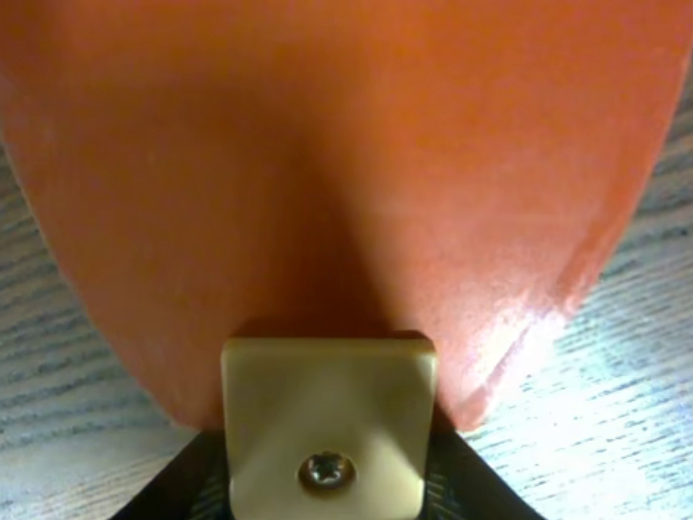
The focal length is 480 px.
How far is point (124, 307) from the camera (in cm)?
8.5
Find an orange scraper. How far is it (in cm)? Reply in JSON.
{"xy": [345, 169], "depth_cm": 7.8}
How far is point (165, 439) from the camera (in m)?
0.096
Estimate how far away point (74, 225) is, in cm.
8.1
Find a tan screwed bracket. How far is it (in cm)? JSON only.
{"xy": [326, 397], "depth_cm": 7.3}
